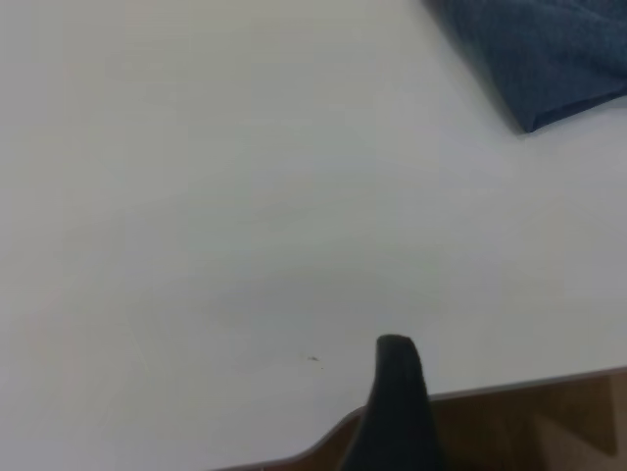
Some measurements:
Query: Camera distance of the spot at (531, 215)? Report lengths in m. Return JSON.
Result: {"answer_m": 0.457}
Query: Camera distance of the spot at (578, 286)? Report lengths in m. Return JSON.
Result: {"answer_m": 0.423}
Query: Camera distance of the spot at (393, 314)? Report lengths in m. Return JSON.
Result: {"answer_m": 0.416}
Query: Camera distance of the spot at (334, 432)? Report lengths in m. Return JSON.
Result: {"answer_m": 0.374}
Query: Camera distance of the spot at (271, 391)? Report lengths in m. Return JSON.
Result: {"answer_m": 0.390}
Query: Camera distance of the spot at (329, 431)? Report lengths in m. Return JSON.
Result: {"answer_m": 0.374}
